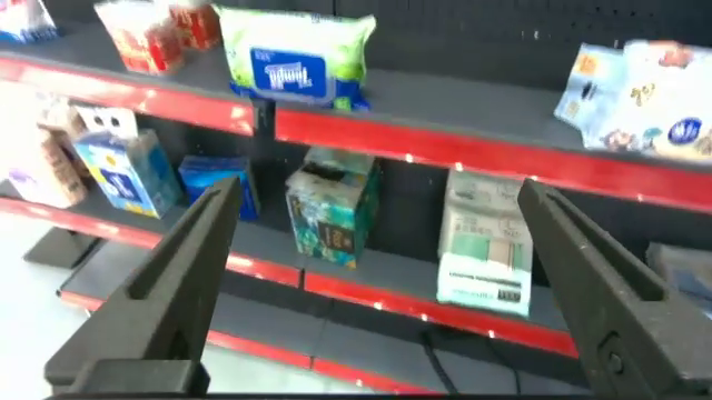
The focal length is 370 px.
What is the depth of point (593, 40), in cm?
60.1
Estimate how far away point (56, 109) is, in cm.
87.7
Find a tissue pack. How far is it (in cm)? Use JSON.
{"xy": [204, 170], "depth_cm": 78.3}
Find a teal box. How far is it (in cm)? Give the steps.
Position in the image: (127, 162)
Edges: (111, 134), (152, 216)
Span in the image = sqrt((152 - 111)^2 + (216 - 134)^2) = 92 px
Real span ≈ 21.0 cm
Depth = focal length * real span / span in the image = 370 * 21.0 / 92 = 84.5 cm
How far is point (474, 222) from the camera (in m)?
0.737
